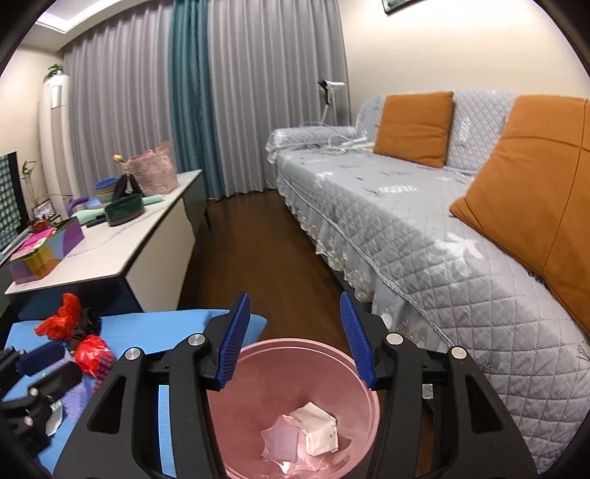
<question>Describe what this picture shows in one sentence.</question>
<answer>Two black grippers with blue fingertips are in front of a pink bin holding some litter, in a living room with a grey quilted sofa, orange cushions, a white-topped cabinet and long curtains.</answer>
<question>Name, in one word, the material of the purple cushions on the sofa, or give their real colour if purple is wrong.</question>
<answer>Orange</answer>
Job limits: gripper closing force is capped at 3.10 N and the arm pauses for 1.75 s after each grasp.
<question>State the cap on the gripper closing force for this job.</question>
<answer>The gripper closing force is capped at 3.10 N.</answer>
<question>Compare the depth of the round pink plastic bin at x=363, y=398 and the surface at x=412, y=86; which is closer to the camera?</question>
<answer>round pink plastic bin at x=363, y=398</answer>
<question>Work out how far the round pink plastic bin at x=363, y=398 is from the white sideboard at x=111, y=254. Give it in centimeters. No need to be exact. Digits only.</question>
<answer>54</answer>
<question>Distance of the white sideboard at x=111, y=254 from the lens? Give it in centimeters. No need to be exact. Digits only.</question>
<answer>36</answer>
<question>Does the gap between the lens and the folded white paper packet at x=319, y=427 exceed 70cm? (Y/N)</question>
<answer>N</answer>
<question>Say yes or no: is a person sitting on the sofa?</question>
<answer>No, nobody is sitting there.</answer>
